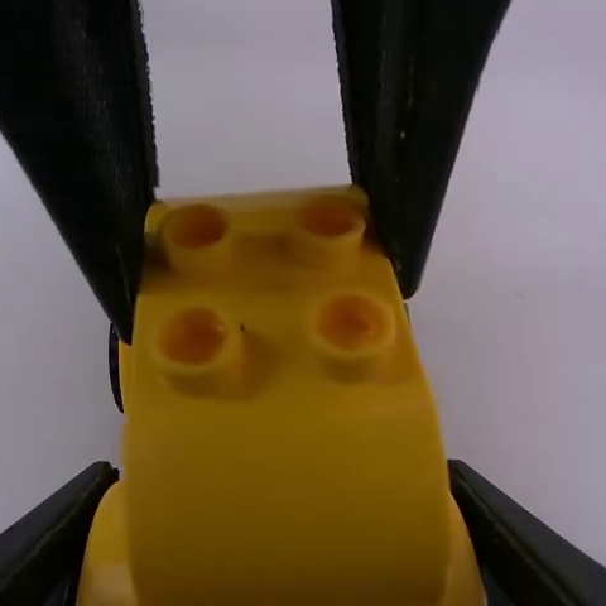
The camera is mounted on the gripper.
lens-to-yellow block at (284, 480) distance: 5.3 cm
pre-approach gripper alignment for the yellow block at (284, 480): right 0.0 cm; up 3.3 cm
